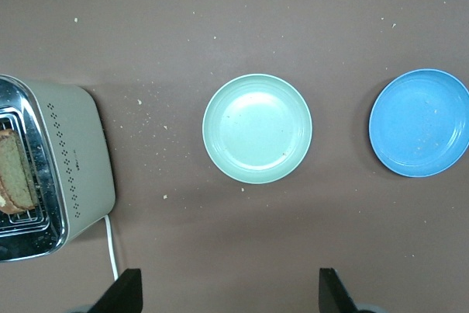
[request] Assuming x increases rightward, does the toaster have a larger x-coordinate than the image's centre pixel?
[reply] no
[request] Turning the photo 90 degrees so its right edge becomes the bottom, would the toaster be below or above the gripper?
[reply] above
